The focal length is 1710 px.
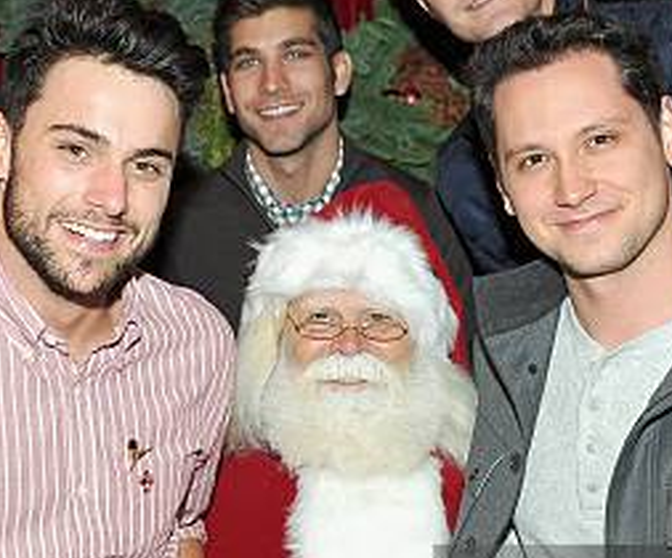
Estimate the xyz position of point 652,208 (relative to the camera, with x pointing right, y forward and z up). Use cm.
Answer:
(44, 241, 10)

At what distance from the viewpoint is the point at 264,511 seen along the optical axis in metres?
2.86

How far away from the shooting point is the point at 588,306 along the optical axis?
8.18 ft

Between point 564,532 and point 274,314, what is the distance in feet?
2.44

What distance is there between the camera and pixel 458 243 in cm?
333

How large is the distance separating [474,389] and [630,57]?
711 mm

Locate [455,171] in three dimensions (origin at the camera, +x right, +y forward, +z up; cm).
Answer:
(23, 332, 21)

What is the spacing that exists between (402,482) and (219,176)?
102cm

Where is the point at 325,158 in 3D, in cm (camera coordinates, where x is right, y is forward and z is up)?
(-2, 359, 25)

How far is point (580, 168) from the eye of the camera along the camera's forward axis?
2.43 m

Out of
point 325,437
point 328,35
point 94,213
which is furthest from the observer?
point 328,35

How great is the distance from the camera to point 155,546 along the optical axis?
247 cm

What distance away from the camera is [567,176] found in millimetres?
2423

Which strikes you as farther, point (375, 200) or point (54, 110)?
point (375, 200)

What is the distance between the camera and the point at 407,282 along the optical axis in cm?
296

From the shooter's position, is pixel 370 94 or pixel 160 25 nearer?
pixel 160 25

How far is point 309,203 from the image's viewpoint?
3594mm

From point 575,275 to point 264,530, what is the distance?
743 millimetres

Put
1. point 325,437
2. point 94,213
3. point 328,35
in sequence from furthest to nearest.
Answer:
point 328,35 > point 325,437 > point 94,213

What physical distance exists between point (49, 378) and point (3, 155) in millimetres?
330

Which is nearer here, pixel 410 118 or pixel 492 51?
pixel 492 51

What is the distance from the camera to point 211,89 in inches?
151

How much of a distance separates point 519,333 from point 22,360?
0.77 meters
